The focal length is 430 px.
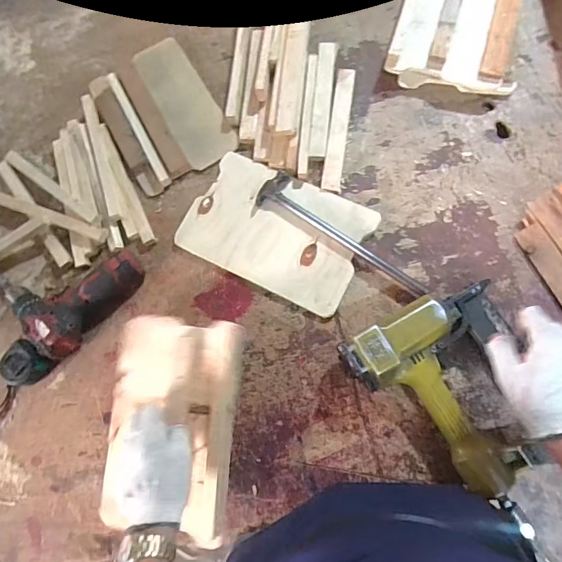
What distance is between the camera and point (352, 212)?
65.4 cm

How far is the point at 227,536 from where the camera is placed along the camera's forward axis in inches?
22.14

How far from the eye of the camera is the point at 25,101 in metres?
0.776

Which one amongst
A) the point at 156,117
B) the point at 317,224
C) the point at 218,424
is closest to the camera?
the point at 218,424

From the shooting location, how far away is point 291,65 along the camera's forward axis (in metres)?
0.694

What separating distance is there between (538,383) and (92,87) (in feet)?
2.663

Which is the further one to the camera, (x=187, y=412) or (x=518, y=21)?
(x=518, y=21)

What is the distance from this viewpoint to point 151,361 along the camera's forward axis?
23.48 inches

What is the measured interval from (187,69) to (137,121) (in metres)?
0.134

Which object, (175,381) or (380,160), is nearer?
(175,381)

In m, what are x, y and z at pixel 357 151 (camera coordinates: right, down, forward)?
(0.125, -0.211, 0.699)

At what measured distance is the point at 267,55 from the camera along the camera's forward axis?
0.715 m

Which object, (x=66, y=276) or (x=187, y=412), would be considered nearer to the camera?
(x=187, y=412)

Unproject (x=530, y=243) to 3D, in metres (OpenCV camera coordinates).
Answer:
(0.360, -0.054, 0.616)

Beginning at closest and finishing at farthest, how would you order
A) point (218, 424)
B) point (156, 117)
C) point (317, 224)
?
1. point (218, 424)
2. point (317, 224)
3. point (156, 117)

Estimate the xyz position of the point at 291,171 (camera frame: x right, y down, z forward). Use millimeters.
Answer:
(16, -174, 681)

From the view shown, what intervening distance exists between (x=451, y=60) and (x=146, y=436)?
2.323 ft

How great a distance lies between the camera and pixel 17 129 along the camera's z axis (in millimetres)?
762

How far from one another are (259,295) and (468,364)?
31.6 centimetres

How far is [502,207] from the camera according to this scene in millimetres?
649

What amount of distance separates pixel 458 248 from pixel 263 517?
47.1 centimetres

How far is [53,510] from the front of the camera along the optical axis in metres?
0.605

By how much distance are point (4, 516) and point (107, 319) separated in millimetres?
305
